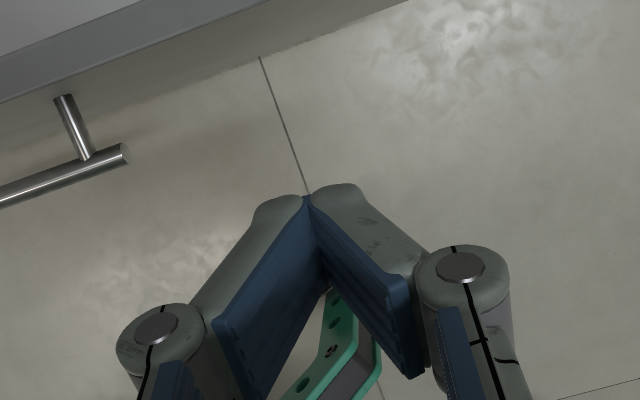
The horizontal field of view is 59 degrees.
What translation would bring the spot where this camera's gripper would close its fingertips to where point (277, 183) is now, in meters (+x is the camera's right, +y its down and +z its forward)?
(-0.052, -0.032, 0.563)

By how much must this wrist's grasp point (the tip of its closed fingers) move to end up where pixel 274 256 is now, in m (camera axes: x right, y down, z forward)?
(-0.009, 0.000, -0.016)

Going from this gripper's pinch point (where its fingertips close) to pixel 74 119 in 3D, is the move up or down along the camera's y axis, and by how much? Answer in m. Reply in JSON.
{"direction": "up", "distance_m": 0.053}

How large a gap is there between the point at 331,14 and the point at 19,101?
0.653 feet

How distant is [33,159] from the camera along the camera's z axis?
2.299ft

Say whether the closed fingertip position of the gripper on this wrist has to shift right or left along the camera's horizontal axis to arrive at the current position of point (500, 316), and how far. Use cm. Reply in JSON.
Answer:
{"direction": "right", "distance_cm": 2.9}

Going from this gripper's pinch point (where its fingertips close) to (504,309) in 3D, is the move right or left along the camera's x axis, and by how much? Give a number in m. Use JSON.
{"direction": "right", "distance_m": 0.029}

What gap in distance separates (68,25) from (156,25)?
29.9 centimetres

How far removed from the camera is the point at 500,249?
2.270ft

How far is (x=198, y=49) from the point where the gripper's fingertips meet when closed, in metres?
0.206

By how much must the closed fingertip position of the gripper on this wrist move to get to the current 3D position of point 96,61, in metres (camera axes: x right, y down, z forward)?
(-0.093, -0.069, 0.107)

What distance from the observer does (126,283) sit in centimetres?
73.3

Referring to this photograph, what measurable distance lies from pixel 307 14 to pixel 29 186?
0.582 feet

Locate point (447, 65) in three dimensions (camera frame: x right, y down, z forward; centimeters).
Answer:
(14.6, -15.4, 64.4)

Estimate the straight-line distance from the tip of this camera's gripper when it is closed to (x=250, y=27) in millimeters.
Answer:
191

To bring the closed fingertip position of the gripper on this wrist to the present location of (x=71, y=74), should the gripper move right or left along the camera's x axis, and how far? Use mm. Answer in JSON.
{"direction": "left", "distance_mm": 104}

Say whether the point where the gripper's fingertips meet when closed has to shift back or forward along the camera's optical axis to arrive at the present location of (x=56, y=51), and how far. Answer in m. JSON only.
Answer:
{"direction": "forward", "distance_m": 0.107}

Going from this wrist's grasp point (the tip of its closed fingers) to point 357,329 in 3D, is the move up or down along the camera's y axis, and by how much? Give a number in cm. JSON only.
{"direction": "down", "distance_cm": 10.2}

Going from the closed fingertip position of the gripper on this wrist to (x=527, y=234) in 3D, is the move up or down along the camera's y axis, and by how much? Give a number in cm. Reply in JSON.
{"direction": "down", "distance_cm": 3.1}

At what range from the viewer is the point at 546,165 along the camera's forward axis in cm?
66.4
